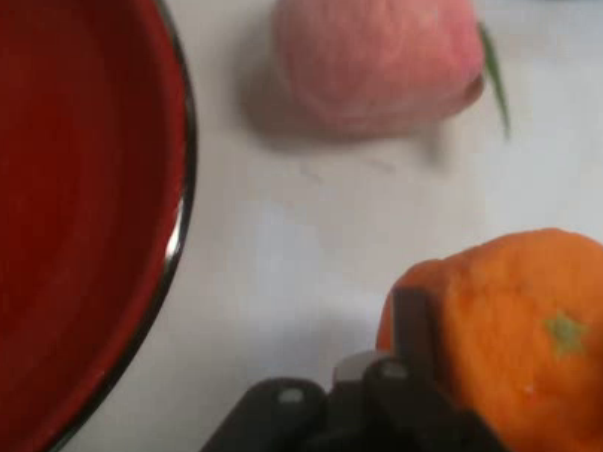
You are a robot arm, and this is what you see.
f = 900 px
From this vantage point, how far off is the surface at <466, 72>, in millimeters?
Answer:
The surface at <466, 72> sits about 272 mm away.
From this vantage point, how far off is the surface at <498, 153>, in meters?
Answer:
I'd say 0.324 m.
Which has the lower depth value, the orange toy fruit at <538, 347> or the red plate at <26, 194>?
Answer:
The orange toy fruit is closest.
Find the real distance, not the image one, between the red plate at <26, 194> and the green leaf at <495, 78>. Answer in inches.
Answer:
It's about 6.5 in.
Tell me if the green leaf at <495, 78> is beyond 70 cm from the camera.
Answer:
No
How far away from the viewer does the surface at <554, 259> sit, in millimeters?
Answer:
Looks like 177 mm.
